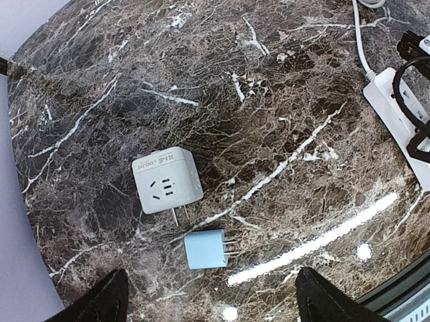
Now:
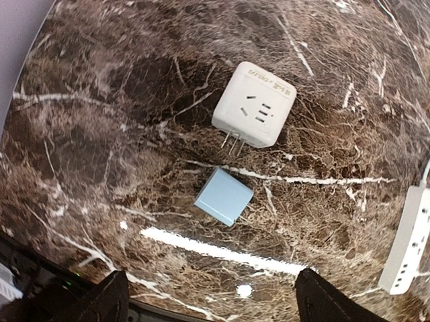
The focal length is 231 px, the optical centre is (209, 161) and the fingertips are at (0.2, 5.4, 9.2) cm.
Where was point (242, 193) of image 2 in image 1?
[212, 240]
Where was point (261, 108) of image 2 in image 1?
[163, 185]
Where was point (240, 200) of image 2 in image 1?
[216, 244]
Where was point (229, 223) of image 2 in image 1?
[223, 265]
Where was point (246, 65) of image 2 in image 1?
[134, 164]
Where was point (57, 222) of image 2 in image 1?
out of view
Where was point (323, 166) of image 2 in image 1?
[265, 161]
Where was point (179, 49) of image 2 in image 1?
[107, 176]
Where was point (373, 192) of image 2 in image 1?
[333, 134]
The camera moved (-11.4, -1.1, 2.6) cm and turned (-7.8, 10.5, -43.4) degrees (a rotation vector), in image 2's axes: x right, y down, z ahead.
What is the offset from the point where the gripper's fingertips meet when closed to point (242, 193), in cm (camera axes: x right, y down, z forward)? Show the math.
In image 1: (212, 240)
Lens distortion: small
Corrected for the turn = (212, 240) rotated by (7.8, -10.5, 43.4) degrees = (129, 176)
Shift in x = 129 - 242 = -113 px
Pixels from centre = 129 - 209 = -80 px
Depth = (focal length × move right - pixels from centre × move ahead) / shift = (231 × (-11.4) - (-80) × 2.6) / (-113) = (-2633.4 - (-208)) / (-113) = -2425.4 / (-113) = 21.5 cm
Right of the camera = (x - centre x) × depth / focal length = (242 - 209) × 21.5 / 231 = 3.1 cm
Down from the camera = (y - centre y) × depth / focal length = (193 - 161) × 21.5 / 231 = 3.0 cm
From the fingertips = (right, down, depth) - fingertips = (3.1, 3.0, 21.5) - (0.2, 5.4, 9.2) = (2.9, -2.4, 12.3) cm
Is that point where the fingertips would close? no
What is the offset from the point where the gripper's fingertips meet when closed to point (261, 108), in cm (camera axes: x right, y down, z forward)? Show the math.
In image 1: (163, 185)
Lens distortion: small
Corrected for the turn = (163, 185) rotated by (7.8, -10.5, 43.4) degrees = (128, 100)
Shift in x = 128 - 261 = -133 px
Pixels from centre = 128 - 209 = -81 px
Depth = (focal length × move right - pixels from centre × move ahead) / shift = (231 × (-11.4) - (-81) × 2.6) / (-133) = (-2633.4 - (-210.6)) / (-133) = -2422.8 / (-133) = 18.2 cm
Right of the camera ≈ 4.2 cm
Down from the camera ≈ -4.4 cm
From the fingertips = (right, down, depth) - fingertips = (4.2, -4.4, 18.2) - (0.2, 5.4, 9.2) = (4.0, -9.8, 9.0) cm
Is that point where the fingertips would close? no
